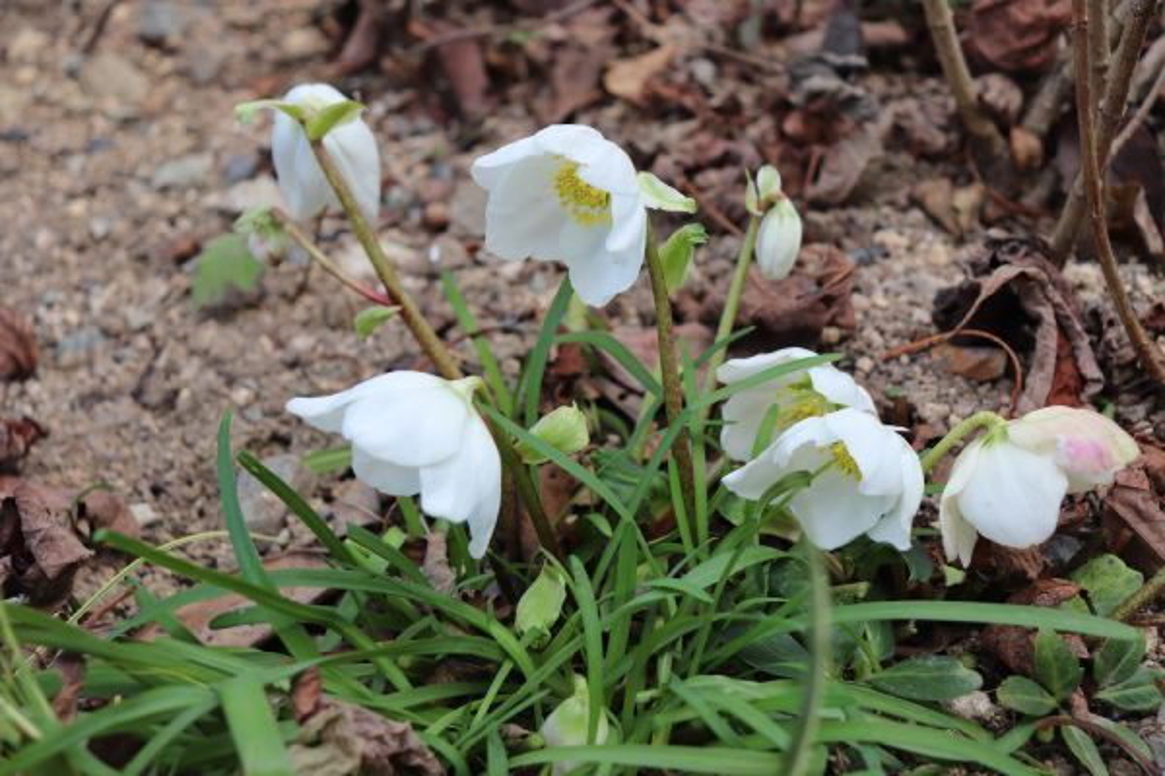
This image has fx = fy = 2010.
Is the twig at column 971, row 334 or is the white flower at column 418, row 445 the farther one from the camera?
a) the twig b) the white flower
a) the twig
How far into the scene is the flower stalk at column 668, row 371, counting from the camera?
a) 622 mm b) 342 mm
a) 622 mm
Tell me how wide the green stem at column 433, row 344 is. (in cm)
0.6 cm
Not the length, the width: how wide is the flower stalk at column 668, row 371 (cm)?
0.5 cm
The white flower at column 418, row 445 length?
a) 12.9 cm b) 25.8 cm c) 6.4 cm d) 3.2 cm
c) 6.4 cm
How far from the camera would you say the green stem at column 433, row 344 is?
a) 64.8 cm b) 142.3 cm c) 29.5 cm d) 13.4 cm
a) 64.8 cm
